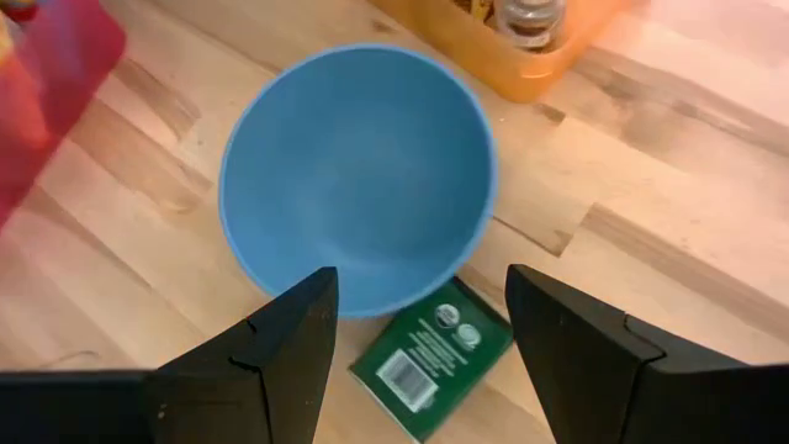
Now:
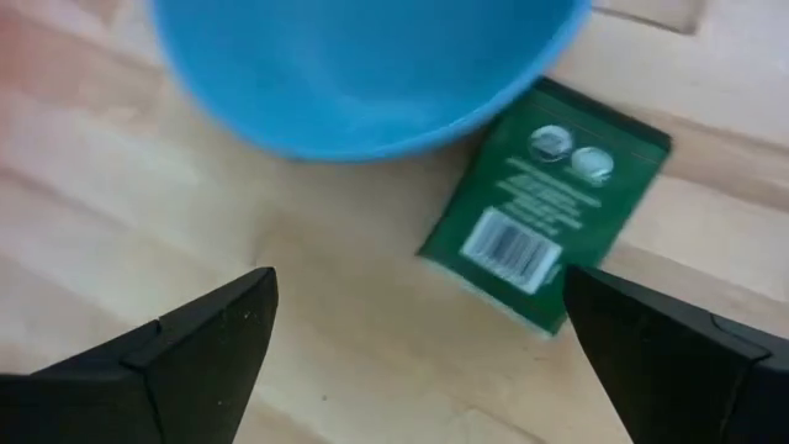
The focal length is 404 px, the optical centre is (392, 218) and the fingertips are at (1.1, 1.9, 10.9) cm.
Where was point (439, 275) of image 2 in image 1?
[358, 386]
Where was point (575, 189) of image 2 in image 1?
[454, 350]
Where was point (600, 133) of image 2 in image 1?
[477, 317]
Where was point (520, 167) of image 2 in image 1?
[425, 326]
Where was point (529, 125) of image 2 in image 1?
[437, 301]
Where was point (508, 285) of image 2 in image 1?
[400, 403]
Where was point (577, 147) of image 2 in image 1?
[462, 322]
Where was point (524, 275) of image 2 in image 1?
[411, 399]
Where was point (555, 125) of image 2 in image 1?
[451, 304]
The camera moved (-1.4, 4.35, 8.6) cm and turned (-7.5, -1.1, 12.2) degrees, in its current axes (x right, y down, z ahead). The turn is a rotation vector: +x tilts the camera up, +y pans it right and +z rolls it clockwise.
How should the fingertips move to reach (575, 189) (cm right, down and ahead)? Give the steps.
In image 1: (454, 350)
Lens distortion: small
Without the rotation = (454, 350) rotated by (7.5, 1.1, -12.2) degrees = (480, 278)
Shift in x = 480 - 575 = -95 px
Pixels from centre = 480 - 392 = 88 px
Depth = (focal length · move right - pixels from centre · move ahead) / shift = (404 · (-1.4) - 88 · 8.6) / (-95) = (-565.6 - 756.8) / (-95) = -1322.4 / (-95) = 13.9 cm
Right of the camera = (x - centre x) · depth / focal length = (575 - 392) · 13.9 / 404 = 6.3 cm
Down from the camera = (y - centre y) · depth / focal length = (189 - 218) · 13.9 / 404 = -1.0 cm
From the fingertips = (right, down, depth) - fingertips = (6.3, -1.0, 13.9) - (1.1, 1.9, 10.9) = (5.2, -2.9, 3.0) cm
Between the fingers? no
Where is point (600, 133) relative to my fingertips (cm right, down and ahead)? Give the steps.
In image 1: (477, 317)
Lens distortion: small
Without the rotation = (477, 317) rotated by (7.5, 1.1, -12.2) degrees = (496, 243)
Shift in y = 243 - 133 = 110 px
Pixels from centre = 243 - 218 = 25 px
Depth = (focal length · move down - pixels from centre · move ahead) / shift = (404 · 4.35 - 25 · 8.6) / 110 = (1757.4 - 215) / 110 = 1542.4 / 110 = 14.0 cm
Right of the camera = (x - centre x) · depth / focal length = (600 - 392) · 14.0 / 404 = 7.2 cm
Down from the camera = (y - centre y) · depth / focal length = (133 - 218) · 14.0 / 404 = -2.9 cm
From the fingertips = (right, down, depth) - fingertips = (7.2, -2.9, 14.0) - (1.1, 1.9, 10.9) = (6.1, -4.8, 3.1) cm
Between the fingers? no
